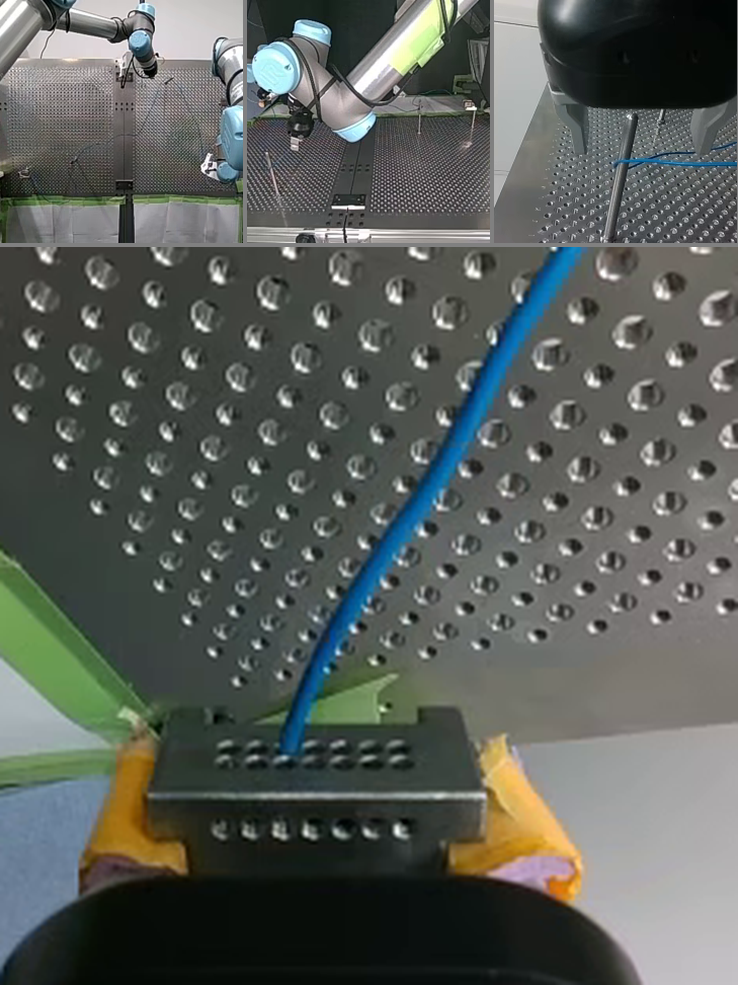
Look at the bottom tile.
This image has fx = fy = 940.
What's the depth to the spot at (7, 534)? [cm]
32.6 centimeters.
What's the distance to the spot at (309, 389) from the camera position? [cm]
26.7 centimeters.
Ranking the spot at (676, 861) and the spot at (201, 499) by distance from the camera, which comes out farther?
The spot at (676, 861).
Taking depth into account, what's the distance between the spot at (598, 751) and the spot at (309, 389)? [cm]
41.7 centimeters.
I'm trying to figure out if the spot at (671, 918) or the spot at (193, 509) is closer to the camera. Which?
The spot at (193, 509).
how far apart the spot at (201, 499) and the spot at (676, 861)
[cm]
45.4 centimeters.
